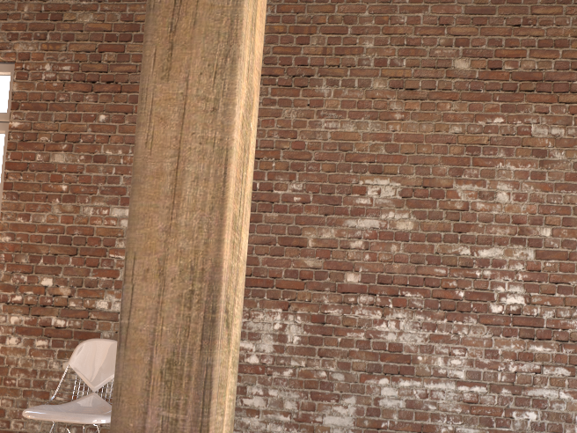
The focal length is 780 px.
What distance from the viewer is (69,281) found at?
16.3 feet

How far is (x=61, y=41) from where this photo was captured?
5.22 m

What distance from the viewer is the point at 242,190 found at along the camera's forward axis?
2.29 metres

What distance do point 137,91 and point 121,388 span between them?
3.28 metres

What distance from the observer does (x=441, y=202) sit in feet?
15.3

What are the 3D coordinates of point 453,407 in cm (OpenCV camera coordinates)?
(97, 112, 446)

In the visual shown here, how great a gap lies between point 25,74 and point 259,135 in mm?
1626

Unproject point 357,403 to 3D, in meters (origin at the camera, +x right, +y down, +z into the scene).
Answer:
(0.42, 1.12, 4.55)

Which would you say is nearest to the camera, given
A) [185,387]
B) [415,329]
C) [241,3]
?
[185,387]

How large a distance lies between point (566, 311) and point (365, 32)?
2078 millimetres

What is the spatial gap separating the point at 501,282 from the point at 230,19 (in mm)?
2878

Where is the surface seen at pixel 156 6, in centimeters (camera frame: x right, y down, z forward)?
(-38, -59, 226)

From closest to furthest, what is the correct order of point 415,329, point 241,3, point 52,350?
point 241,3 → point 415,329 → point 52,350

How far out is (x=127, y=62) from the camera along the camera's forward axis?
16.8ft

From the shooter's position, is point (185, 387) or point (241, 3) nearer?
point (185, 387)

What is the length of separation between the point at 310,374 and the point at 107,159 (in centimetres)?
190

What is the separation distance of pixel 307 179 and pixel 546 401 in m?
1.94

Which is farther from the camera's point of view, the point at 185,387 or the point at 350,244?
the point at 350,244

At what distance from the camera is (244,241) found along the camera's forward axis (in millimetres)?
2356

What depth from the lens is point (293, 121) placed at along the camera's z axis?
489cm

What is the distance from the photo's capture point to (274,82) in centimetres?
495

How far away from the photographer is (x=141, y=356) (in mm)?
2107

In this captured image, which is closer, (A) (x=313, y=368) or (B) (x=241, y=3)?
(B) (x=241, y=3)
